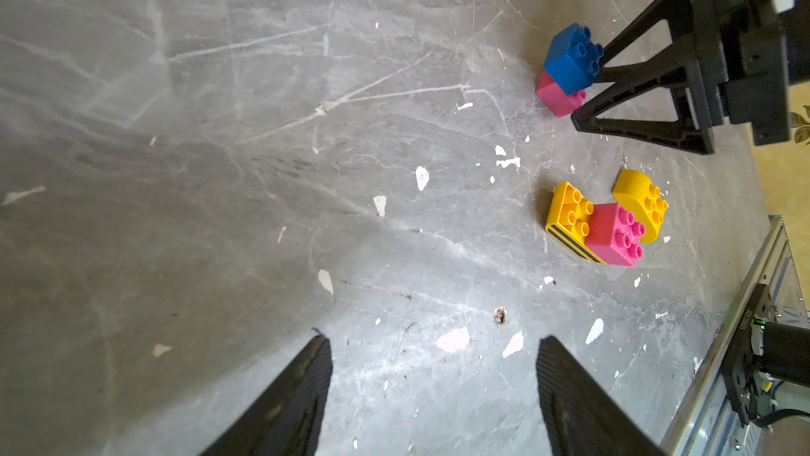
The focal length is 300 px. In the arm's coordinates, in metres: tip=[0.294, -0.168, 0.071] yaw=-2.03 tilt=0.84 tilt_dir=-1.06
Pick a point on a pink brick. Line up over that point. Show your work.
Pink brick: at (557, 99)
Spot straight below the gripper: (364, 316)
Error right in the image ≈ 0.144 m
Error up in the image ≈ 0.136 m
Image right, in the arm's axes = (cos(yaw), sin(yaw)) = (cos(-2.03), sin(-2.03)) = (-0.443, -0.896)
Image up, in the arm's axes = (-sin(yaw), cos(yaw)) = (0.896, -0.443)
Move = error right × image right + error up × image up = 0.144 × (-0.443, -0.896) + 0.136 × (0.896, -0.443) = (0.058, -0.189) m
Goal = tip + move = (0.294, -0.168) + (0.058, -0.189) = (0.352, -0.357) m
Length of the move = √(0.058² + (-0.189)²) = 0.198 m
Already lined up (within 0.02 m)? 0.198 ≥ 0.02, so no
